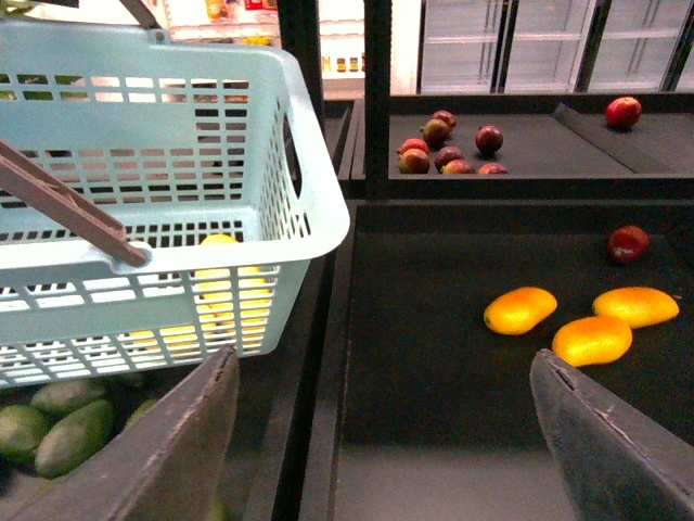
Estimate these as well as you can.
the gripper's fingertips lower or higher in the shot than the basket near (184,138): lower
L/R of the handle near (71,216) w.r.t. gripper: left
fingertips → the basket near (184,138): 42.8 centimeters
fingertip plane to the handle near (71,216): 9.9 centimeters
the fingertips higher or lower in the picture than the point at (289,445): higher
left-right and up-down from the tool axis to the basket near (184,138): left: 18.2 centimeters; down: 4.2 centimeters
